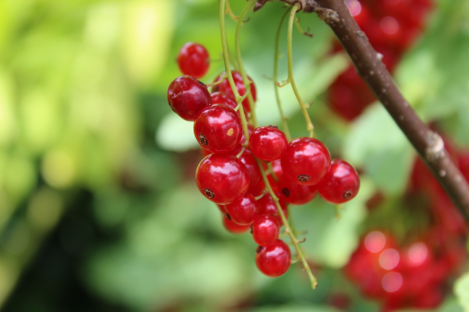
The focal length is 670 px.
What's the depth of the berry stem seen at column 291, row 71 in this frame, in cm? roughly 12.0 centimeters
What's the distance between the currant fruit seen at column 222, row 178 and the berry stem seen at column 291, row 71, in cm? roughly 2.3 centimeters
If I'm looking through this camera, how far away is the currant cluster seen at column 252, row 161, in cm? roughly 13.1 centimeters
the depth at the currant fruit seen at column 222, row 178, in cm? roughly 11.9 centimeters
